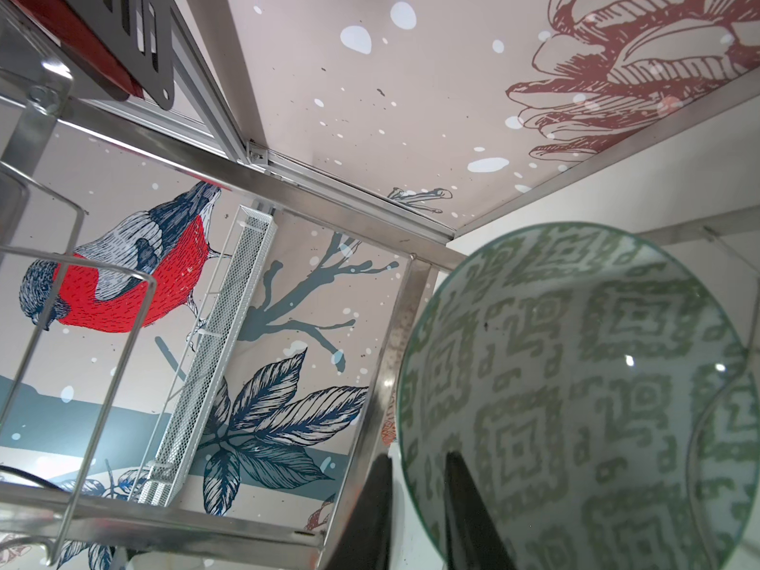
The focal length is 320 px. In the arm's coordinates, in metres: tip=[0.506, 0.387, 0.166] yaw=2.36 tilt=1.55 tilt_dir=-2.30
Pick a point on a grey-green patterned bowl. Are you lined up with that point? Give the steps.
Grey-green patterned bowl: pixel (574, 350)
Going straight down, the gripper lands at: (628, 534)
Gap right in the picture ≈ 0.026 m (as if seen from straight overhead; perspective puts the point's pixel left of the landing spot)
Gap up in the picture ≈ 0.056 m
Picture right, in the arm's axes = (cos(yaw), sin(yaw)) = (cos(2.36), sin(2.36)) = (-0.710, 0.704)
Picture up, in the arm's axes = (-sin(yaw), cos(yaw)) = (-0.704, -0.710)
Move = gap right · picture right + gap up · picture up = 0.026 · (-0.710, 0.704) + 0.056 · (-0.704, -0.710) = (-0.058, -0.021) m
Goal = tip + move = (0.506, 0.387) + (-0.058, -0.021) = (0.448, 0.366) m
Length of the move = √((-0.058)² + (-0.021)²) = 0.062 m
Lined up (within 0.02 m)? 0.062 ≥ 0.02, so no
